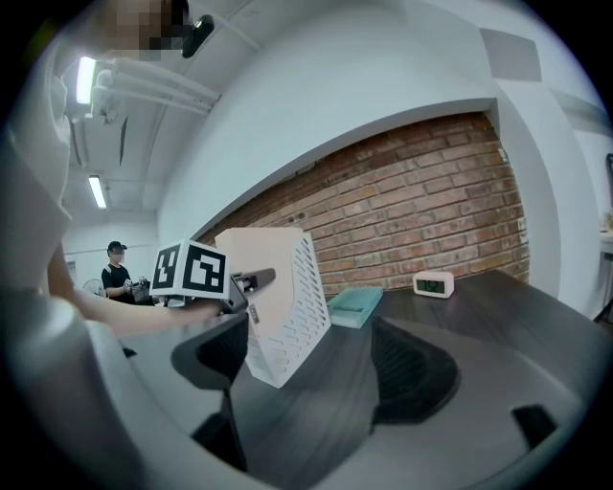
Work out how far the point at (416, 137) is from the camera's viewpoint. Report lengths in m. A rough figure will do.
around 0.44 m
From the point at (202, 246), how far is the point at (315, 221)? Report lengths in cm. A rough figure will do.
around 60 cm
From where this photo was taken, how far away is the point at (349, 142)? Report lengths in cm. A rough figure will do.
around 52 cm
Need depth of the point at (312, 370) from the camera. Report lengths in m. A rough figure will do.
around 0.25 m
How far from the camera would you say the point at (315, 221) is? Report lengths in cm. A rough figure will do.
around 72 cm
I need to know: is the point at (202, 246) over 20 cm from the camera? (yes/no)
no
